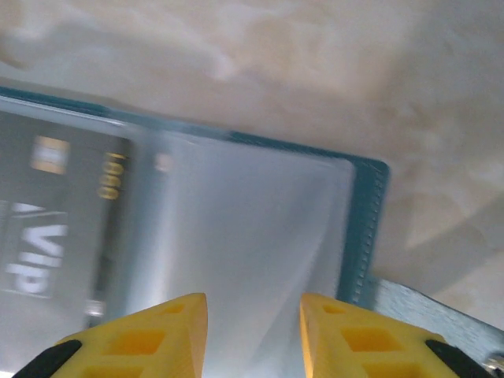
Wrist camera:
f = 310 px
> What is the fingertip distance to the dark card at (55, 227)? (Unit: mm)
70 mm
